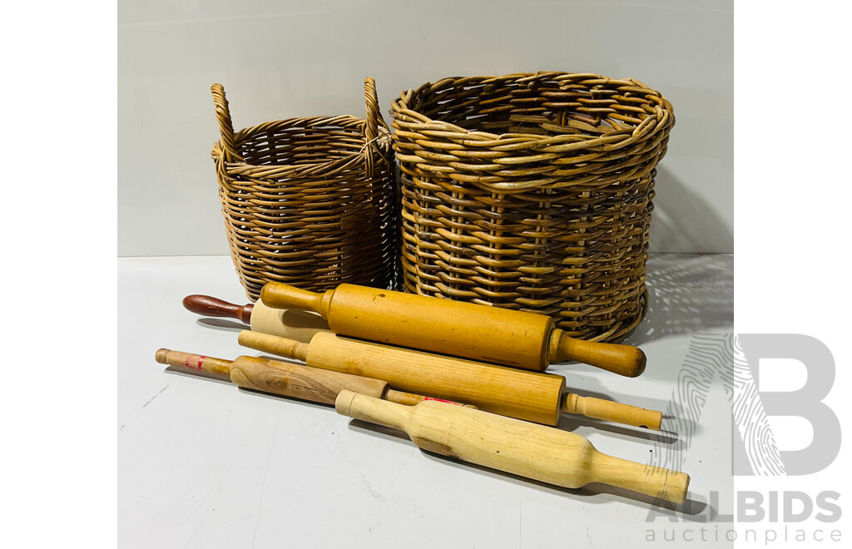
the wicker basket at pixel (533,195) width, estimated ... 294 millimetres
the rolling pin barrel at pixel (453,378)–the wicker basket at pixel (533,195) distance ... 198 millimetres
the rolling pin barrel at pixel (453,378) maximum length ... 421 millimetres
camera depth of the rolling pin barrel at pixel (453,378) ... 990 millimetres
